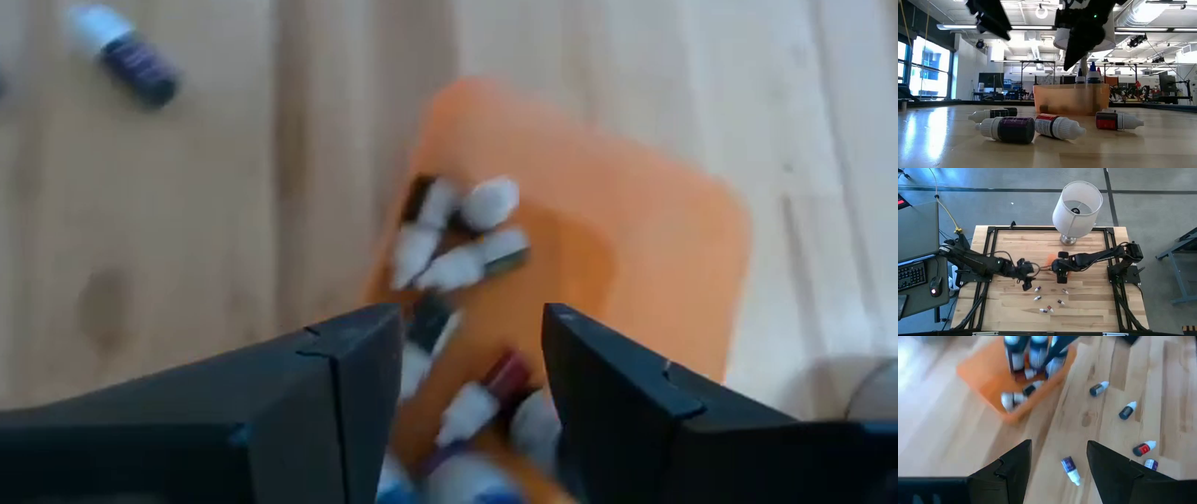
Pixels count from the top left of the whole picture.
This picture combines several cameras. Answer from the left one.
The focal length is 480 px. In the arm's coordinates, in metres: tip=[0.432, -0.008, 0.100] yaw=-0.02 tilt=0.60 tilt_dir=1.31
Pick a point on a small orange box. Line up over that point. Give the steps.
Small orange box: at (619, 253)
Going straight down, the gripper lands at: (429, 332)
Offset right in the image: about 0.095 m
Offset up in the image: about 0.039 m
Image right, in the arm's axes = (cos(yaw), sin(yaw)) = (cos(-0.02), sin(-0.02)) = (1.000, -0.020)
Image up, in the arm's axes = (-sin(yaw), cos(yaw)) = (0.020, 1.000)
Move = offset right * image right + offset up * image up = 0.095 * (1.000, -0.020) + 0.039 * (0.020, 1.000) = (0.096, 0.037) m
New position = tip + move = (0.432, -0.008) + (0.096, 0.037) = (0.528, 0.029) m
Distance to move = sqrt(0.096^2 + 0.037^2) = 0.103 m
Lined up to begin with (within 0.02 m)? 0.103 >= 0.02, so no
